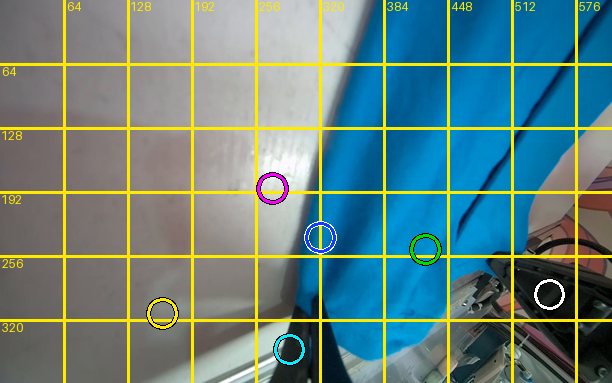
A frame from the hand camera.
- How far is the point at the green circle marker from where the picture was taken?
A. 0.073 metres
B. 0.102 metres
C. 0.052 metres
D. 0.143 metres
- B. 0.102 metres
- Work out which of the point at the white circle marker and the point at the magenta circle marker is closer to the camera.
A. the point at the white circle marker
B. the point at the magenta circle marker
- B. the point at the magenta circle marker
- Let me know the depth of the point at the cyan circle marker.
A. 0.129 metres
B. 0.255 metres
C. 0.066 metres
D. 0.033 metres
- C. 0.066 metres
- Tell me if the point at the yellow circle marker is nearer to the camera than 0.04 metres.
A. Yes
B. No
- B. No
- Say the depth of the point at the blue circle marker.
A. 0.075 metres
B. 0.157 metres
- A. 0.075 metres
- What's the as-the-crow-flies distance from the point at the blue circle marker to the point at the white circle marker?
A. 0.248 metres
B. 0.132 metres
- A. 0.248 metres
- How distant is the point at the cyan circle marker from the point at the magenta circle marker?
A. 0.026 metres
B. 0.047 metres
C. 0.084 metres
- B. 0.047 metres
